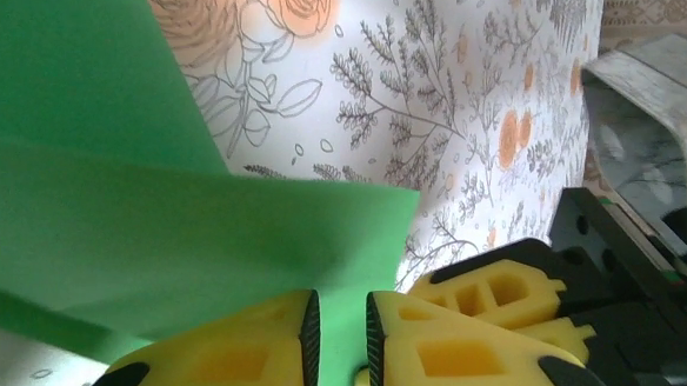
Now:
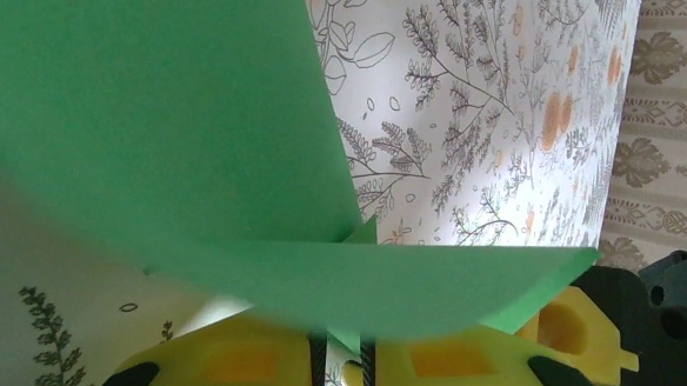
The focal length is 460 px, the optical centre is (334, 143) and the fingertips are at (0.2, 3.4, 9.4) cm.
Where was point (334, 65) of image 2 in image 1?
[255, 118]
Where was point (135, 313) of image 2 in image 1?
[50, 378]
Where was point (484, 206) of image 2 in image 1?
[437, 230]
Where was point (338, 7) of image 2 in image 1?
[256, 63]
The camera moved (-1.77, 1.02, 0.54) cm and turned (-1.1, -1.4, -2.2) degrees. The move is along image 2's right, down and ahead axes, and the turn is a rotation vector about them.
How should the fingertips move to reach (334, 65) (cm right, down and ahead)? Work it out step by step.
Same point in image 1: (255, 118)
Lens distortion: small
Corrected for the turn = (255, 118) rotated by (1.1, 1.4, 2.2) degrees = (268, 106)
Disparity in x = 268 - 334 = -66 px
Pixels from centre = 268 - 334 = -66 px
Depth = (focal length × move right - pixels from centre × move ahead) / disparity = (460 × (-1.77) - (-66) × 0.54) / (-66) = (-814.2 - (-35.64)) / (-66) = -778.56 / (-66) = 11.8 cm
Right of the camera = (x - centre x) × depth / focal length = (334 - 334) × 11.8 / 460 = 0.0 cm
Down from the camera = (y - centre y) × depth / focal length = (65 - 143) × 11.8 / 460 = -2.0 cm
Offset = (right, down, depth) - fingertips = (0.0, -2.0, 11.8) - (0.2, 3.4, 9.4) = (-0.2, -5.4, 2.4) cm
Would closing now pinch that exact spot? no
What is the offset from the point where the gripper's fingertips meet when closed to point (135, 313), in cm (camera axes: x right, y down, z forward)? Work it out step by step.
Same point in image 1: (50, 378)
Lens distortion: small
Corrected for the turn = (50, 378) rotated by (1.1, 1.4, 2.2) degrees = (59, 353)
Disparity in x = 59 - 135 = -76 px
Pixels from centre = 59 - 334 = -275 px
Depth = (focal length × move right - pixels from centre × move ahead) / disparity = (460 × (-1.77) - (-275) × 0.54) / (-76) = (-814.2 - (-148.5)) / (-76) = -665.7 / (-76) = 8.8 cm
Right of the camera = (x - centre x) × depth / focal length = (135 - 334) × 8.8 / 460 = -3.8 cm
Down from the camera = (y - centre y) × depth / focal length = (313 - 143) × 8.8 / 460 = 3.3 cm
Offset = (right, down, depth) - fingertips = (-3.8, 3.3, 8.8) - (0.2, 3.4, 9.4) = (-4.0, -0.1, -0.6) cm
Would closing now pinch that exact spot? maybe
